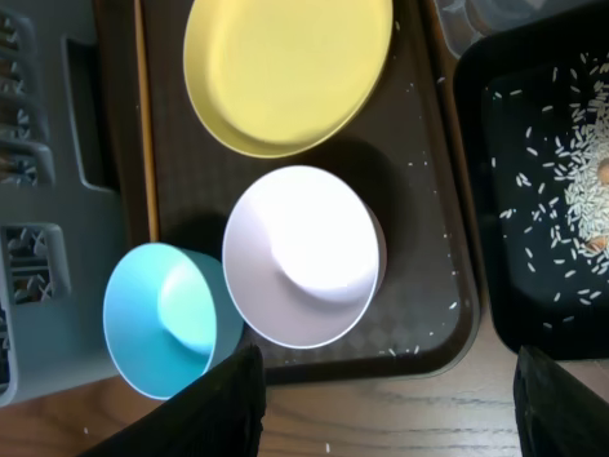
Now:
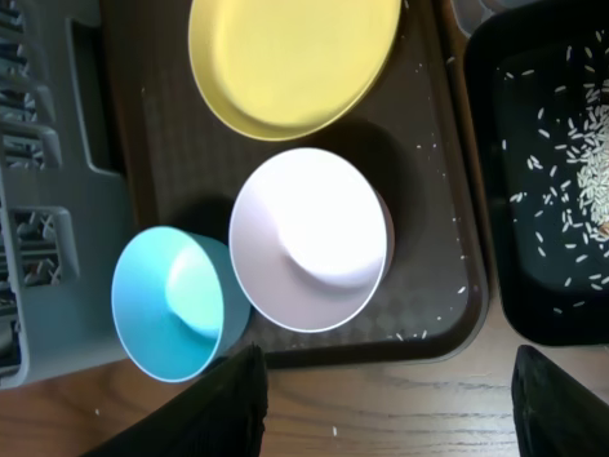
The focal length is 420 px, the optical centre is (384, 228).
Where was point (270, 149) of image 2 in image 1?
[264, 166]
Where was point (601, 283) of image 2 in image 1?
[590, 298]
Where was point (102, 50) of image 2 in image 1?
[97, 68]
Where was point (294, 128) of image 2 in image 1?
[288, 145]
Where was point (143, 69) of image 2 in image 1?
[138, 86]
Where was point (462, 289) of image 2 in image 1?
[454, 305]
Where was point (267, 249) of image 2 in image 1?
[261, 265]
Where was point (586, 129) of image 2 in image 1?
[572, 148]
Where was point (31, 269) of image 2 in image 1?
[21, 285]
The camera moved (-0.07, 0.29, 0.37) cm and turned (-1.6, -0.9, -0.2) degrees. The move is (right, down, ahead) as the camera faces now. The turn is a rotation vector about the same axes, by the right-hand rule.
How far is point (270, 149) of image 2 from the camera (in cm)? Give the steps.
Same point in image 1: (264, 166)
Lens distortion: small
Without the rotation = (264, 166) rotated by (1.6, 0.9, 0.2) degrees = (271, 154)
Disparity in y = 154 - 149 = 5 px, too small to triangulate
Depth by eye: about 33.5 cm
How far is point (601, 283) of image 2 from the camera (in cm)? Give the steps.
Same point in image 1: (590, 298)
Lens distortion: small
Without the rotation = (590, 298) rotated by (1.6, 0.9, 0.2) degrees = (597, 287)
Disparity in x = 597 - 601 = -4 px, too small to triangulate
Depth by eye: about 24.7 cm
